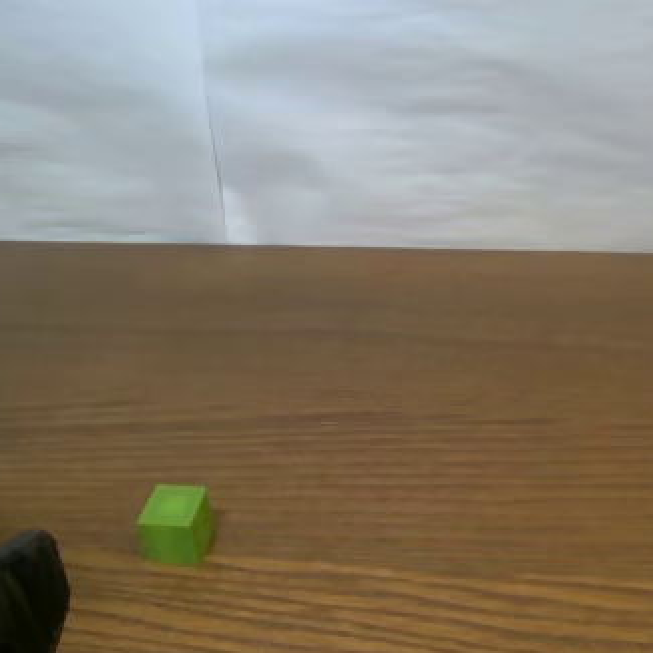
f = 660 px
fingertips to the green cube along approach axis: 6.3 in
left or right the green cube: Left
